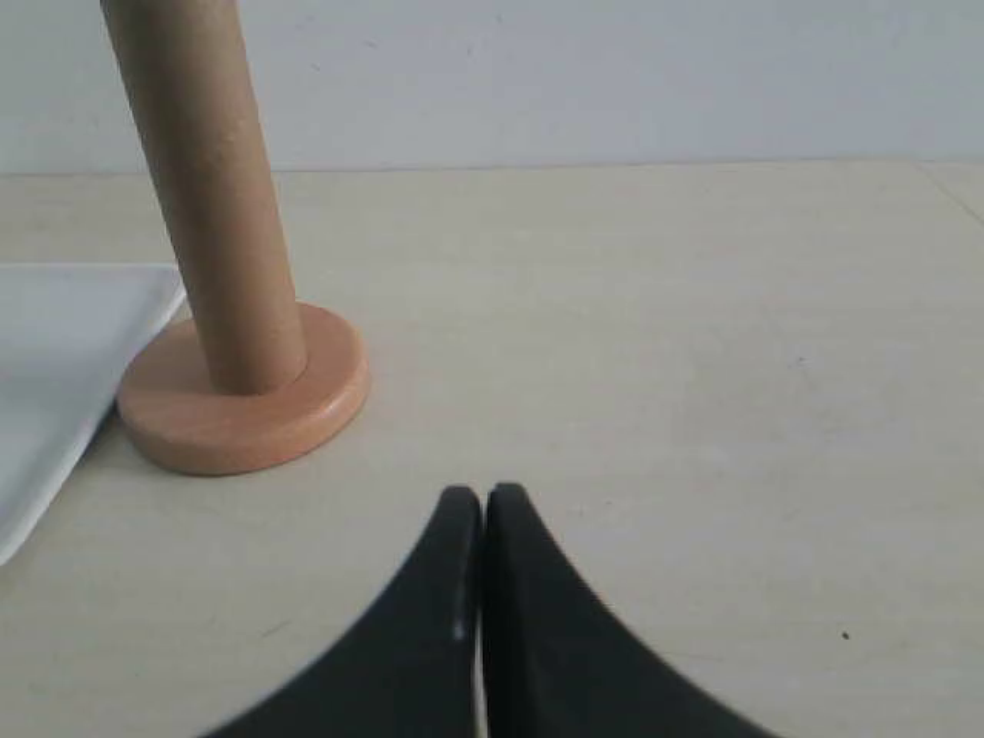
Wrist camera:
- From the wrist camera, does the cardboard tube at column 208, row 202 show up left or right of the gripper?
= left
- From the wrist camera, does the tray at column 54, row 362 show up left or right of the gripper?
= left
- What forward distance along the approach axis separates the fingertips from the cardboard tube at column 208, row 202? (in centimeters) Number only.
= 22.6
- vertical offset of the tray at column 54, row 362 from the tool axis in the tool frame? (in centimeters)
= 9.7 down
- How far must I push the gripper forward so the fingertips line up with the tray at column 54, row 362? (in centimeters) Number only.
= 31.4
